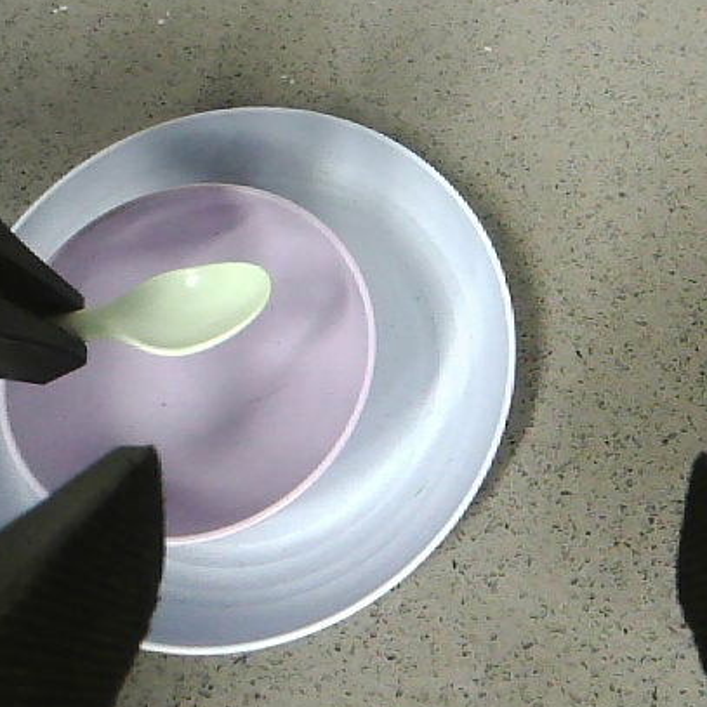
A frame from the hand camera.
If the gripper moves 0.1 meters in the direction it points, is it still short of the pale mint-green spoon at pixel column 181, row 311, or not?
yes
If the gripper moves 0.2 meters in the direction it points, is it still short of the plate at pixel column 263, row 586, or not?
no
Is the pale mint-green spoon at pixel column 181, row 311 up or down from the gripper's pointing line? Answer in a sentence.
In the end effector's frame, pointing straight at the pale mint-green spoon at pixel column 181, row 311 requires the gripper to move down.
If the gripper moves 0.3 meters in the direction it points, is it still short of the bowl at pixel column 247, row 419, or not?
no
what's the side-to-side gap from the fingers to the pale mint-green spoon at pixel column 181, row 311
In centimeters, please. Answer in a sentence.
With respect to the gripper tips, the lateral displacement of the pale mint-green spoon at pixel column 181, row 311 is 8.5 centimeters to the left.
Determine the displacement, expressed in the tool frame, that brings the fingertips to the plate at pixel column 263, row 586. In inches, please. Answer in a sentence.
Measured from the fingertips in the gripper frame, the plate at pixel column 263, row 586 lies 2.3 inches to the left, 5.4 inches down and 5.9 inches forward.
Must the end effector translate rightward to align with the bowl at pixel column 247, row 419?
no
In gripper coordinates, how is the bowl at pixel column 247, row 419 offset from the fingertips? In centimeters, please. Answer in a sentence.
The fingertips will meet the bowl at pixel column 247, row 419 after a gripper-frame move of 7.0 centimeters to the left, 9.6 centimeters down and 19.9 centimeters forward.
